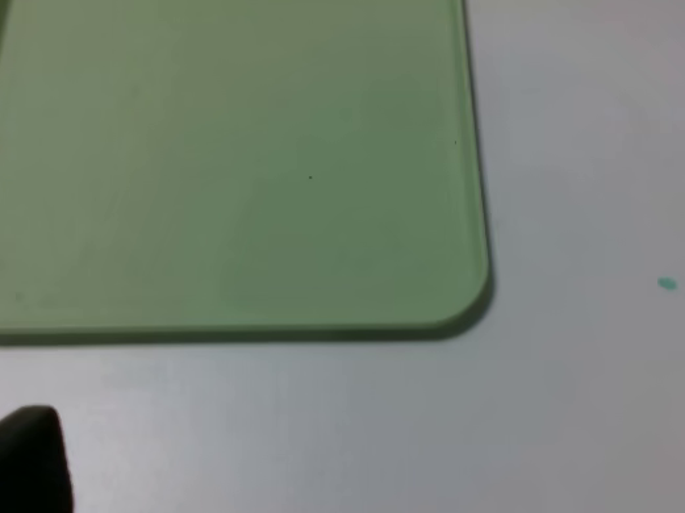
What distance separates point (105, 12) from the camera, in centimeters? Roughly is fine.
About 44 cm.
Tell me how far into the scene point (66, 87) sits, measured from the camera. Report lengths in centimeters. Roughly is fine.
Looks like 42 cm.
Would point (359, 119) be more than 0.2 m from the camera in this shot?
Yes.
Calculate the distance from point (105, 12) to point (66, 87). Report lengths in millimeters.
Close to 53 mm.
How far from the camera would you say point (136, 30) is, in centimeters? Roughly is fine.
44 cm from the camera.
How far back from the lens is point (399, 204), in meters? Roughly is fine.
Somewhere near 0.39 m.
